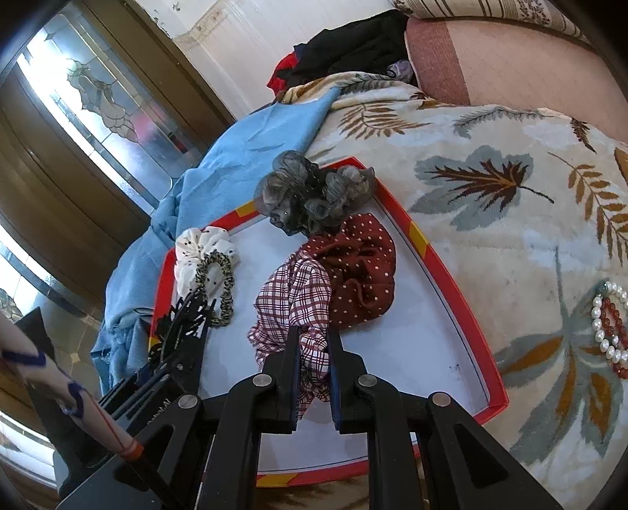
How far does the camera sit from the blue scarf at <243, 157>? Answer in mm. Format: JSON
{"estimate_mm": 448}
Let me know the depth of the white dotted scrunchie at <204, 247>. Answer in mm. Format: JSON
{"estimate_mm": 248}
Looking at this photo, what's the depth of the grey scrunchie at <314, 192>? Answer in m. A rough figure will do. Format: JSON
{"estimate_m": 0.19}
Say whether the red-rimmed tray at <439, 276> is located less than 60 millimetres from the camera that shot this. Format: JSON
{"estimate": false}
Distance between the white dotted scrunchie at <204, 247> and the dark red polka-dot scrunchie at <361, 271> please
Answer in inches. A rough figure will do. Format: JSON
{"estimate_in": 7}
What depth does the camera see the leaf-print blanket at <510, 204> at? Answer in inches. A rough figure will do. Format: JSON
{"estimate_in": 6}
